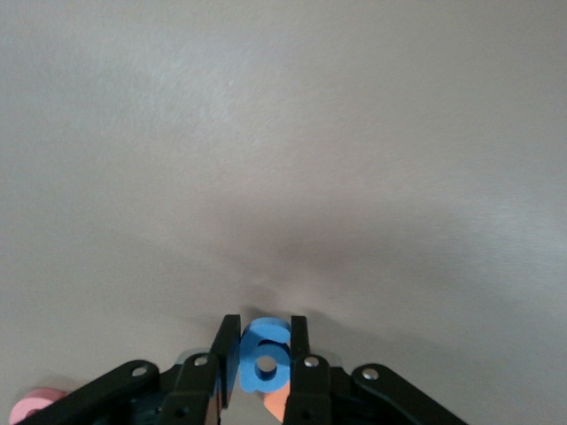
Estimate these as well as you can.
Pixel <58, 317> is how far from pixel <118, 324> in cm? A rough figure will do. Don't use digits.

three centimetres

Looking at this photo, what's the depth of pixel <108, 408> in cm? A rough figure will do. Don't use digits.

nine centimetres

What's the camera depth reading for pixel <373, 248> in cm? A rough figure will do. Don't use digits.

seventeen centimetres

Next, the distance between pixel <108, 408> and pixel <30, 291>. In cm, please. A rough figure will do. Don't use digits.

twelve centimetres

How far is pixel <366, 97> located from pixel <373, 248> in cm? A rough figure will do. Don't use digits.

seven centimetres

